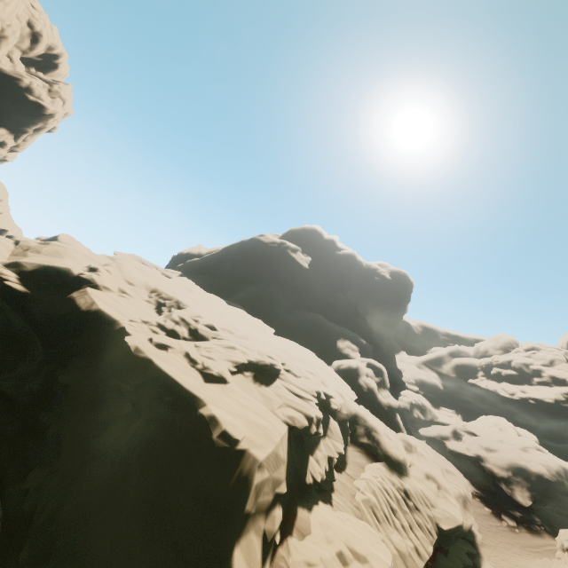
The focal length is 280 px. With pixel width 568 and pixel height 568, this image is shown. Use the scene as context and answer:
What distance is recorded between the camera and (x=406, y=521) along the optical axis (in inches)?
720

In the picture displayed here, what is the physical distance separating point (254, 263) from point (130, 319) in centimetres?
3746

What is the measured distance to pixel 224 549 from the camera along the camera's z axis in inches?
368

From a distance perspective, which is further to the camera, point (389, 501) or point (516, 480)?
point (516, 480)

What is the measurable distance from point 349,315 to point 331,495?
42345 millimetres

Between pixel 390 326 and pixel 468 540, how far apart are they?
3954cm

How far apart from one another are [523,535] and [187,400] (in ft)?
115

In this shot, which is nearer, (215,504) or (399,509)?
(215,504)

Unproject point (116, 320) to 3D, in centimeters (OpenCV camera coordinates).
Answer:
(-897, 198, 1523)

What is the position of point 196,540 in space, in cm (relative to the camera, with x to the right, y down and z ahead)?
(-289, 846, 938)

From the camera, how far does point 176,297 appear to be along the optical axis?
21.0 meters

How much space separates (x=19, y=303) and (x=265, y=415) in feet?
46.0

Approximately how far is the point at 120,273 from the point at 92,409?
9805 millimetres

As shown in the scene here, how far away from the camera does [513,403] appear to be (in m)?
52.3

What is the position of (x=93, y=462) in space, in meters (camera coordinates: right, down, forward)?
(-7.24, 6.80, 10.80)

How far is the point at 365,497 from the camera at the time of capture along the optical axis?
18094 mm

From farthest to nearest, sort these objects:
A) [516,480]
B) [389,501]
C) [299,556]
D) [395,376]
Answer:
1. [395,376]
2. [516,480]
3. [389,501]
4. [299,556]

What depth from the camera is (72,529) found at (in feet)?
30.2

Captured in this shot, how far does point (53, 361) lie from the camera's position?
45.8ft

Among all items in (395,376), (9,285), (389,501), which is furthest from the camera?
(395,376)

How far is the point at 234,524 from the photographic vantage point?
981 centimetres

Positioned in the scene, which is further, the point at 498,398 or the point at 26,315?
the point at 498,398

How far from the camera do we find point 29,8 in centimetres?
4253
